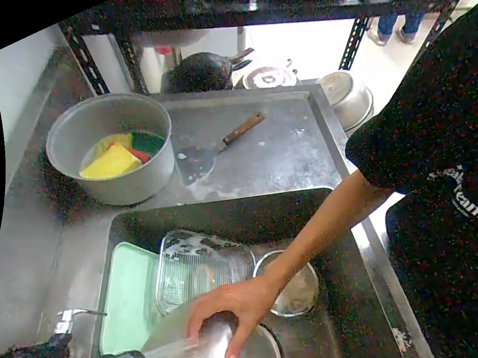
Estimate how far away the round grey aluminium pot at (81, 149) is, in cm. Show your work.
Edges: (45, 150), (173, 150)
True size ≈ 29.0 cm
Apparent size = 173 − 45 = 128 px
Focal length ≈ 260 px
Distance from the camera = focal length × true size / apparent size = 260 × 29.0 / 128 = 58.9 cm
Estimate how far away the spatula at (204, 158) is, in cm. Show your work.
Edges: (176, 160), (264, 119)
True size ≈ 24.4 cm
Apparent size = √((264 − 176)² + (160 − 119)²) = 97 px
Distance from the camera = focal length × true size / apparent size = 260 × 24.4 / 97 = 65.4 cm
